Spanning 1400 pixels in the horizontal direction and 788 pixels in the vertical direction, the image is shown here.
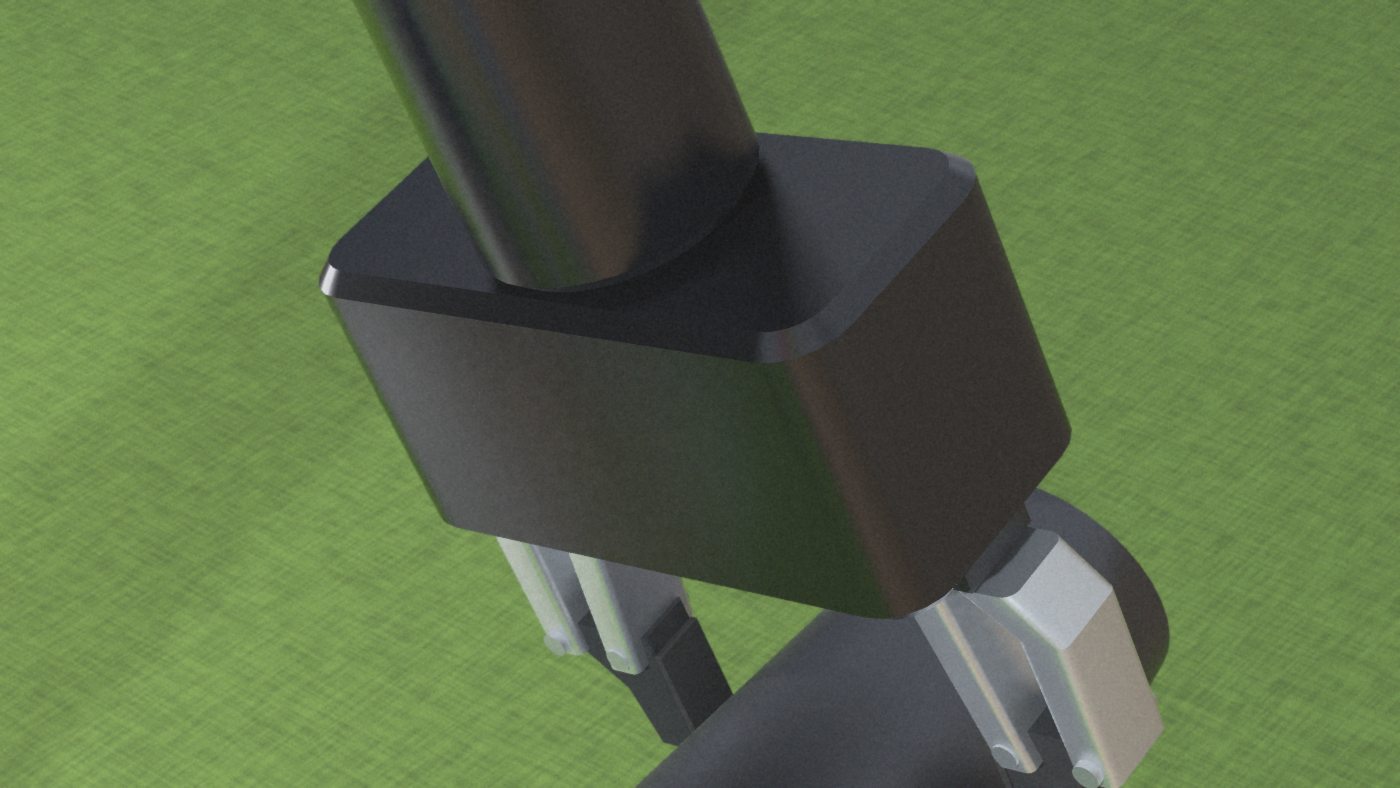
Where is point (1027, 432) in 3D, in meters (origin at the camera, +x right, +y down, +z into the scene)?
(0.047, 0.005, 0.450)

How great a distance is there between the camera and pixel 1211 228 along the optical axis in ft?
4.52

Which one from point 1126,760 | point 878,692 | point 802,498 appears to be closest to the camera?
point 802,498

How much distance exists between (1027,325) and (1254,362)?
2.806 feet

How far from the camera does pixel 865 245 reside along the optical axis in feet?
1.40

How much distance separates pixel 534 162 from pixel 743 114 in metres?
0.04

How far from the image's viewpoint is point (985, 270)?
1.436ft

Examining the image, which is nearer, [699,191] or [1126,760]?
[699,191]

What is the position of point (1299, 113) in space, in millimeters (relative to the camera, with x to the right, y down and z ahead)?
(279, -130, 1463)

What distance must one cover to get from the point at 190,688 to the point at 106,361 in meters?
0.23

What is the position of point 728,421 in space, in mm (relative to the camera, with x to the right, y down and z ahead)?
(4, 4, 432)

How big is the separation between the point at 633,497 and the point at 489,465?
0.03 m

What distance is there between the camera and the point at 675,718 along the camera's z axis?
0.54 m

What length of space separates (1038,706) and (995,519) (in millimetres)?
42

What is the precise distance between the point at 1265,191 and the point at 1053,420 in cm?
97.4

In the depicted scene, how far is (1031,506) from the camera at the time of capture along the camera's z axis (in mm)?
529

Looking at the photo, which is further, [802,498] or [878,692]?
[878,692]

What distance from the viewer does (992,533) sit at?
1.465 feet

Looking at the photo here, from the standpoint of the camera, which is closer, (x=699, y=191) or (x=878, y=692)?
(x=699, y=191)

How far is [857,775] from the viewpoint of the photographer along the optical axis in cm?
48.7

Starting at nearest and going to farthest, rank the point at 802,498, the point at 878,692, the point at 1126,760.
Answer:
1. the point at 802,498
2. the point at 1126,760
3. the point at 878,692

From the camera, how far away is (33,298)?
4.475ft

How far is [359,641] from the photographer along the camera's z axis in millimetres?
1148
